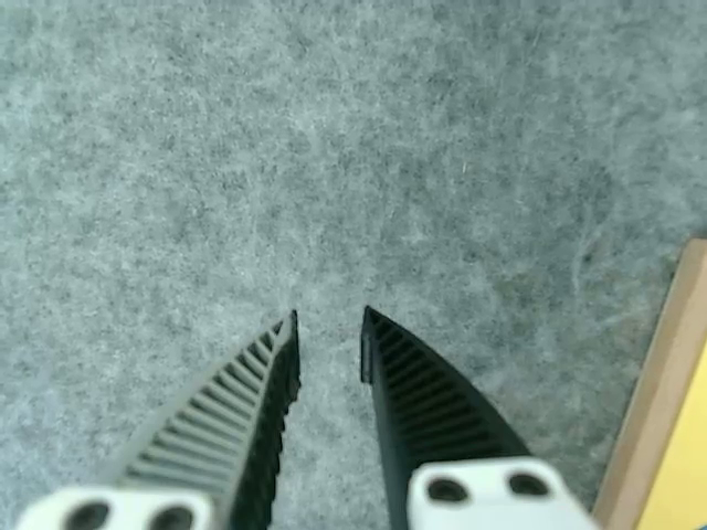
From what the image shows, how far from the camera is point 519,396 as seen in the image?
0.496ft

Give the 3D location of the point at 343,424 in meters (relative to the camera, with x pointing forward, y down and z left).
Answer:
(0.151, 0.050, 0.000)

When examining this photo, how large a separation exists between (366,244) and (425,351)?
4.1 centimetres

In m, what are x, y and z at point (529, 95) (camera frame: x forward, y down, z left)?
(0.139, -0.045, -0.051)

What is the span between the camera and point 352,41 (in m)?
0.14

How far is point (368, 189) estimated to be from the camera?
140 millimetres

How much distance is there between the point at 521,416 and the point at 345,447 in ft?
0.18

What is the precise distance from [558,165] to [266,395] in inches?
4.01

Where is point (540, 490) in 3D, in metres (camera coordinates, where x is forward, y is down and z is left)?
(0.074, 0.034, -0.029)

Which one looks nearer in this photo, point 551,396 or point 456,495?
point 456,495

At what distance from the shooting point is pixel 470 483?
0.243ft

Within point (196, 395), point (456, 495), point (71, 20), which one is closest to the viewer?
point (456, 495)

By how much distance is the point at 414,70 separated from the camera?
13.7 centimetres

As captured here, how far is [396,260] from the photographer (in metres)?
0.14

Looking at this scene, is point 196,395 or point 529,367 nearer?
point 196,395

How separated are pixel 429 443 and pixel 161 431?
0.150 feet

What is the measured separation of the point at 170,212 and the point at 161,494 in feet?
0.27

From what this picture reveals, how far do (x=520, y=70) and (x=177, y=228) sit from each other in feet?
0.34

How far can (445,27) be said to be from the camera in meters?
0.14

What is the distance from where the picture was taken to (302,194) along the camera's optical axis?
0.14m

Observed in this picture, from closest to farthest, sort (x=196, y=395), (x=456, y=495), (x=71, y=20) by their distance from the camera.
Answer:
(x=456, y=495) < (x=196, y=395) < (x=71, y=20)

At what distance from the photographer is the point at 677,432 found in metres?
0.15
